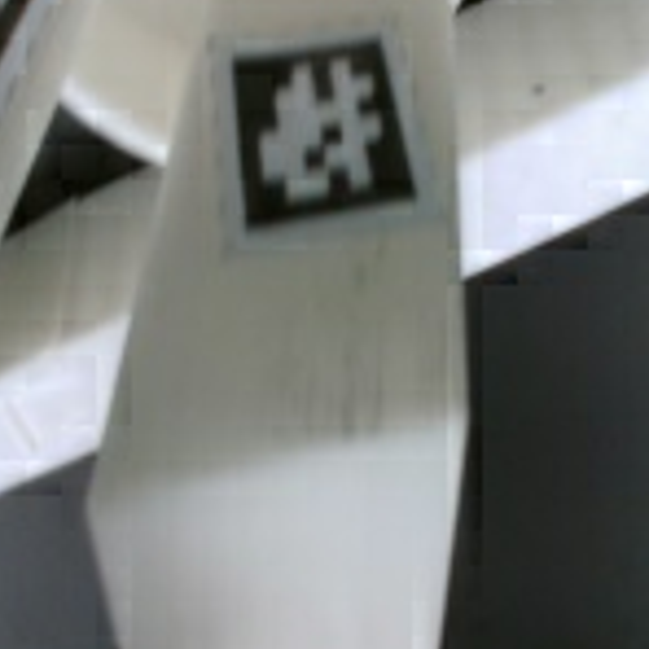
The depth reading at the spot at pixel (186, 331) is 7.2 cm.
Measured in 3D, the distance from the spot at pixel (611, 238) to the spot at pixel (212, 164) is 15.3 cm.
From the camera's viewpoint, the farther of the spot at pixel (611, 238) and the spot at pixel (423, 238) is the spot at pixel (611, 238).
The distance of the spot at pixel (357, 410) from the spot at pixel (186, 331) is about 1.8 cm.
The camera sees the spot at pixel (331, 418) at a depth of 6.7 cm.
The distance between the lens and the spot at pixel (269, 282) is 7.5 cm.
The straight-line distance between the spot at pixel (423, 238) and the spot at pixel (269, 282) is 1.7 cm.
